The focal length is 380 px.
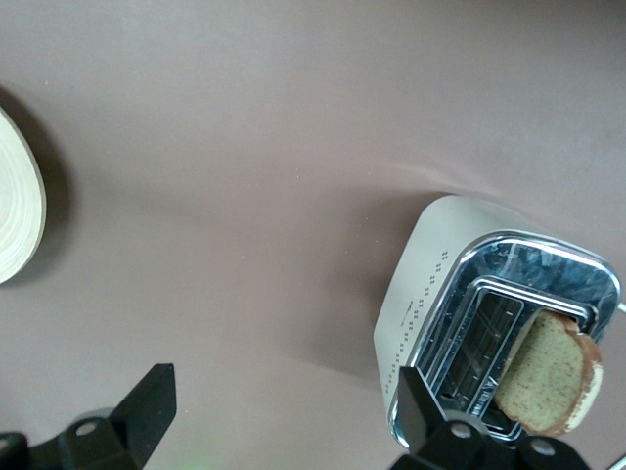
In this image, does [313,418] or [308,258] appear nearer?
[308,258]

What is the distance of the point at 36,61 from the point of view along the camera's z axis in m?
0.454

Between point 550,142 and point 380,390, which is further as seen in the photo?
point 380,390

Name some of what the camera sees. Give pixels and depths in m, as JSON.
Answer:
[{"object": "bread", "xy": [547, 374], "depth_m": 0.328}]

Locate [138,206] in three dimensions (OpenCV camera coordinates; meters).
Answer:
(-0.237, -0.041, 0.503)

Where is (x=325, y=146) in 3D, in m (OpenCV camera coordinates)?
(0.012, -0.112, 0.470)

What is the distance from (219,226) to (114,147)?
0.165 m

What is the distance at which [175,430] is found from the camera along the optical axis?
0.614m

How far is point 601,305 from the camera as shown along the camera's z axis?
0.327m

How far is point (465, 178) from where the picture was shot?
1.556ft

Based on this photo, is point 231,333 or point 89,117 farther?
point 231,333

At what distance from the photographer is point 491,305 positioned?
366 millimetres

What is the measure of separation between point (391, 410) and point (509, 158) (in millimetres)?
328

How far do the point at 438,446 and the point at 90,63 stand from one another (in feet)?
1.757

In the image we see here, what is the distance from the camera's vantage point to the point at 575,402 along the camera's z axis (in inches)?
11.90

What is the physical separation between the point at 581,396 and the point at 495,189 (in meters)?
0.258

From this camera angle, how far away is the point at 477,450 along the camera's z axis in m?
0.097

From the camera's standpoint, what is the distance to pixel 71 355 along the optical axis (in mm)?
578
